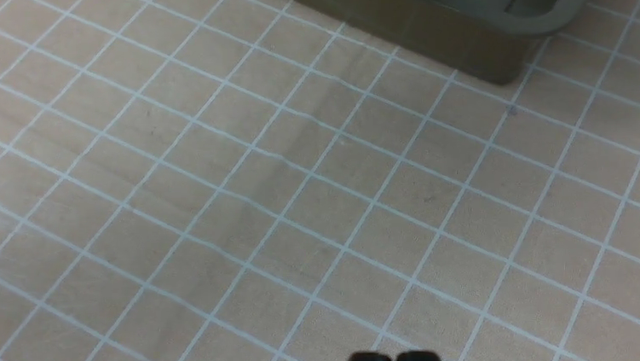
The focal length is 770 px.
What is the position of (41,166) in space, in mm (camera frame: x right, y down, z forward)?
(-187, -9, 535)

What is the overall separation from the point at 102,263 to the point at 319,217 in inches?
5.43

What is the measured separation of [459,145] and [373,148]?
0.195 ft

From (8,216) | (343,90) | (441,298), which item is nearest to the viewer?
(441,298)

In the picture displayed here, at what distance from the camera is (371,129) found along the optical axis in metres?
0.540

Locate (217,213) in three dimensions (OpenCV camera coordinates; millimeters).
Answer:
(-66, 22, 508)

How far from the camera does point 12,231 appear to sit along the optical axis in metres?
0.508

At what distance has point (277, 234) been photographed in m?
0.497

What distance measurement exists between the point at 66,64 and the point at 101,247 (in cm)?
16.2

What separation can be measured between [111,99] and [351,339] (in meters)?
0.251

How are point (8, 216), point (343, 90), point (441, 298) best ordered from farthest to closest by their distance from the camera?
point (343, 90)
point (8, 216)
point (441, 298)

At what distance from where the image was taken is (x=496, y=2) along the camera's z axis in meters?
0.601

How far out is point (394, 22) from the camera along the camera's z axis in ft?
1.809

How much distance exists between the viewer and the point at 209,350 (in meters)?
0.456

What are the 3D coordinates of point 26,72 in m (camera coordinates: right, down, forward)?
(-0.213, -0.078, 0.583)

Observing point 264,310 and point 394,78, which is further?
point 394,78

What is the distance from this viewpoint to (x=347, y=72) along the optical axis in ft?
1.867

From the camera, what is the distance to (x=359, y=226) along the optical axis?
49.6cm

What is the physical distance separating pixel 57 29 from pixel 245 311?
0.282 meters

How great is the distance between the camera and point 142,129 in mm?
549

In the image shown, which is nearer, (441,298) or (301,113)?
(441,298)

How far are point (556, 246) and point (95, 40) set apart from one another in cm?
36.8

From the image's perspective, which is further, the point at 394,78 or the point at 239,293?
the point at 394,78
